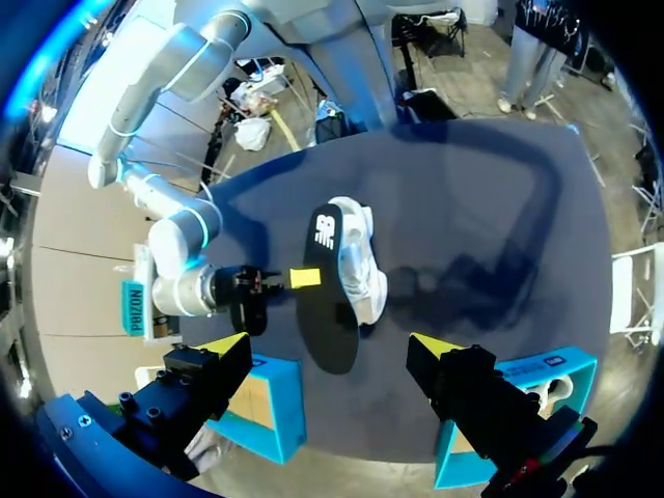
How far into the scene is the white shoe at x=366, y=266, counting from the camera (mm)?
About 422mm.
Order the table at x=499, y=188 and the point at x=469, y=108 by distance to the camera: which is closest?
The table at x=499, y=188.
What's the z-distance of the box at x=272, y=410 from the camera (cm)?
About 41.8cm.
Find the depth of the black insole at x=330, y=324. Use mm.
About 294mm.
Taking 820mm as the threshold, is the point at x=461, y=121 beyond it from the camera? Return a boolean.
False
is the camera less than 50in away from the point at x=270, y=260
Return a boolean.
True
